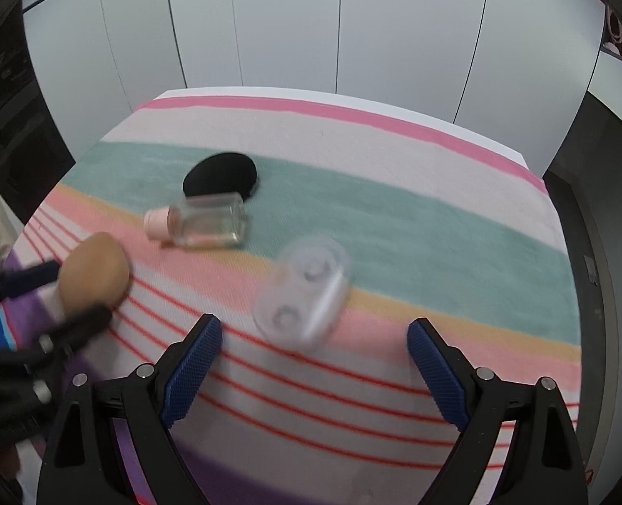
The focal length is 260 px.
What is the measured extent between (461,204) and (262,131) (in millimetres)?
181

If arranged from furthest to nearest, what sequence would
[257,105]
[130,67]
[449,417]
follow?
[130,67] → [257,105] → [449,417]

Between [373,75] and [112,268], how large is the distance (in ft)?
3.178

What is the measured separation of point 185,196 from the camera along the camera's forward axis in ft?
0.536

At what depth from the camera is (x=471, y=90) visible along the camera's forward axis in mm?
608

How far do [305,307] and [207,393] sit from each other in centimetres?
6.5

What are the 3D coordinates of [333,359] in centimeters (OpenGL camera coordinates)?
(1.0, -4.9, -11.1)

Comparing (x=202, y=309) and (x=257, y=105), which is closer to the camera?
(x=202, y=309)

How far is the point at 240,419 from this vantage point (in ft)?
0.310

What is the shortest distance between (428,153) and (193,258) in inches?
8.07

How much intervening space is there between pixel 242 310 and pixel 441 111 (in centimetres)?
96.0

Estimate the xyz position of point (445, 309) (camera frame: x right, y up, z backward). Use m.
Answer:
(0.072, -0.031, -0.122)

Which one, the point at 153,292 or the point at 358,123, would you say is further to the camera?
the point at 358,123

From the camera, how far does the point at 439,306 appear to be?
0.407ft

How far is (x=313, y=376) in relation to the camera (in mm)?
107

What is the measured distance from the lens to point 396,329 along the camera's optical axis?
0.118 meters

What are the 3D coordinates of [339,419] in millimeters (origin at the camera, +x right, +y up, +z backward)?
(12, -73, -95)

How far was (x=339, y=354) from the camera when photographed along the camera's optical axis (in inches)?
4.41

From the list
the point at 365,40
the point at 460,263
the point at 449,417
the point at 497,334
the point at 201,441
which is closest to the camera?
the point at 449,417

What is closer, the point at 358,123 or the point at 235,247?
the point at 235,247

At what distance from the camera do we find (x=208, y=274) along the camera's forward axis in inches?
5.32

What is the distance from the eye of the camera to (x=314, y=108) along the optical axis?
0.241 meters

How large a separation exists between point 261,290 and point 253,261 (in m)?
0.018
